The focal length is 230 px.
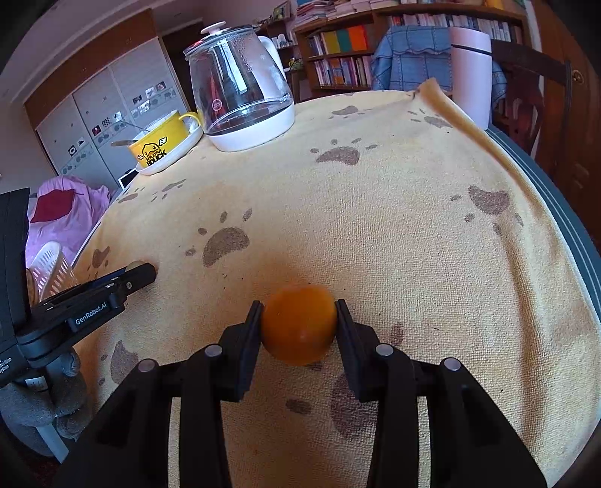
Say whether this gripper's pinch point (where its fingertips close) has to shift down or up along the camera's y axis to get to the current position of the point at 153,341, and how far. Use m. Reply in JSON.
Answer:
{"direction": "down", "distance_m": 0.036}

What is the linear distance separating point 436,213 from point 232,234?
0.555 feet

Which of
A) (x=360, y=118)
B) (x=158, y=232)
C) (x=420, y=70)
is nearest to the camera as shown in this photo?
(x=158, y=232)

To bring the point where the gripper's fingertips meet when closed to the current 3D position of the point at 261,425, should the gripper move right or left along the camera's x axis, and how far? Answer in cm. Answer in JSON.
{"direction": "left", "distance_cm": 2.0}

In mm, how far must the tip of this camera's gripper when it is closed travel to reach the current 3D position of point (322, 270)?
33

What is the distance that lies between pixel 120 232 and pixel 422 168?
38.9cm

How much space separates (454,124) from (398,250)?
0.824 ft

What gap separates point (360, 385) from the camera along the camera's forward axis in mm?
64

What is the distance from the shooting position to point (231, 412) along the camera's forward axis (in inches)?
3.98

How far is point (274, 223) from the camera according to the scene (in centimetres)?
19.0

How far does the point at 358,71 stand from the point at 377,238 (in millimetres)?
1585

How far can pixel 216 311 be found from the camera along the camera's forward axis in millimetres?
148

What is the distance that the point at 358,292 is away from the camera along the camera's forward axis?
5.22 inches

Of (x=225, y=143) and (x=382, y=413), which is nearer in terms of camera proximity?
(x=382, y=413)

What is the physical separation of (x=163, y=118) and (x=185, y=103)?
10.748 ft

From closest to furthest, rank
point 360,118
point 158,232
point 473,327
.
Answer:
point 473,327 < point 158,232 < point 360,118

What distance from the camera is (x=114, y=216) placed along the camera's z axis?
30.6 cm

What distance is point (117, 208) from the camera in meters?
0.319

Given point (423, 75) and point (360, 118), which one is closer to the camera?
point (360, 118)

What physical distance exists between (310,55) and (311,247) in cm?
193.2

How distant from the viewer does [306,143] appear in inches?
10.58

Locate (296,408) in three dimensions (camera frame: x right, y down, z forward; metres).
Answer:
(-0.001, 0.082, 0.097)

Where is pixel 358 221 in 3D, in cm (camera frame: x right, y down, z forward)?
(4.5, -2.0, 16.8)

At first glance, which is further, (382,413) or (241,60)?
(241,60)

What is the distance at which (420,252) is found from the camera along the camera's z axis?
0.138 m

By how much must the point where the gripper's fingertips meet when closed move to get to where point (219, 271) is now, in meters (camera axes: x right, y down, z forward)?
(-0.062, -0.018, 0.042)

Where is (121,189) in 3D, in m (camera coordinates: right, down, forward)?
(-1.721, -0.565, 1.726)
